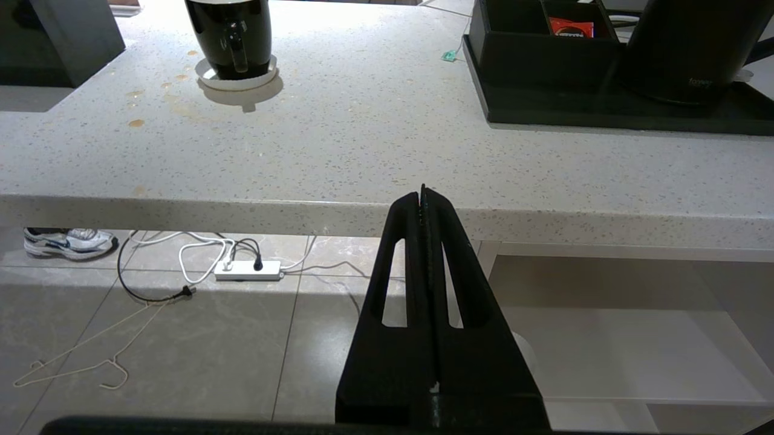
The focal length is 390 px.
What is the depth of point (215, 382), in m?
1.047
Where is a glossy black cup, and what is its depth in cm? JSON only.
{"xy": [232, 23], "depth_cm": 41.7}
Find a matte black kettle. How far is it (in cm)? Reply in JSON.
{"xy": [692, 46], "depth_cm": 44.4}
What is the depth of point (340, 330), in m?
1.169
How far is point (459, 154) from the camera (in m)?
0.362
